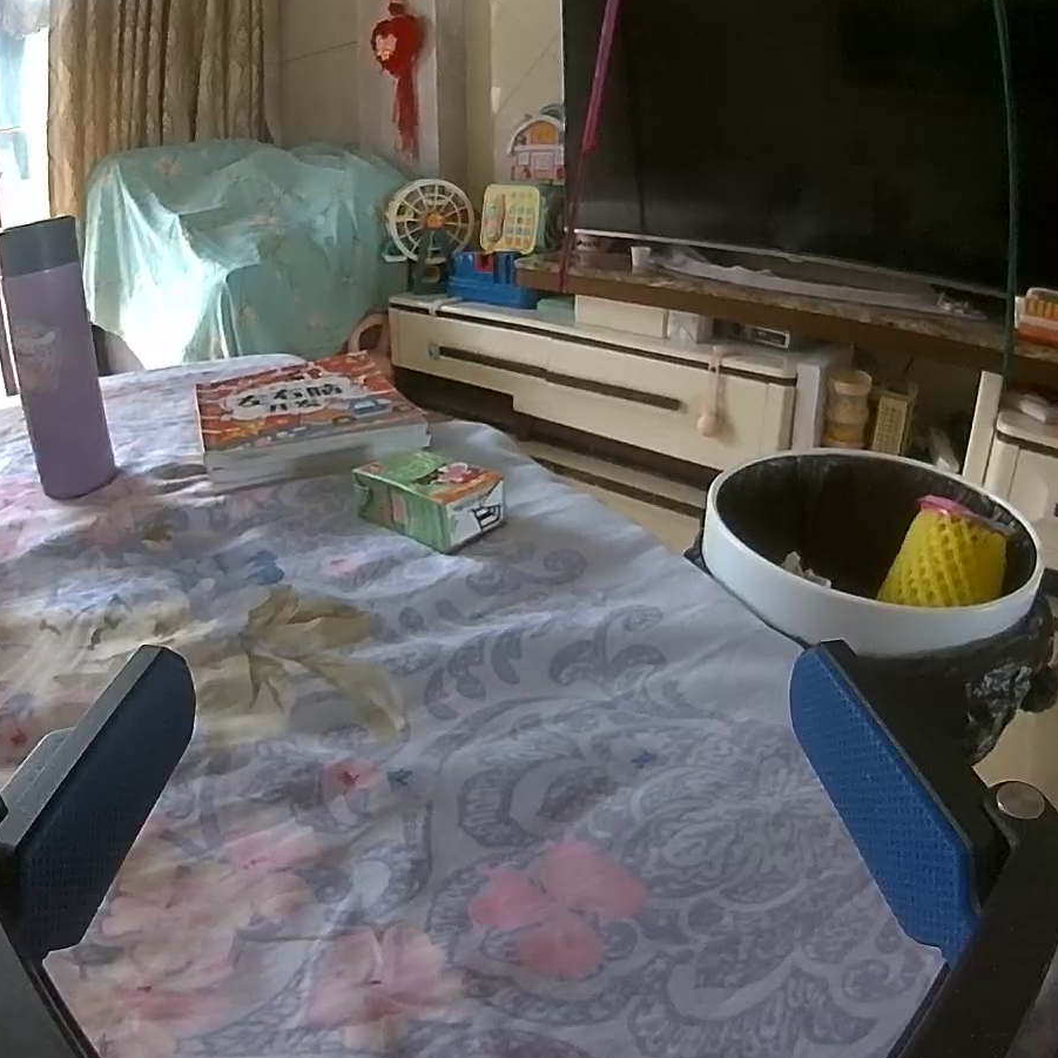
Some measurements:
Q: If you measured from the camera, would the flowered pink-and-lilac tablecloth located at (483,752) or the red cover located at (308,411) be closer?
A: flowered pink-and-lilac tablecloth
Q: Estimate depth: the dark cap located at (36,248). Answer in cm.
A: 39.9
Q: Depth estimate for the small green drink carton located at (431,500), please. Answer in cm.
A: 38.1
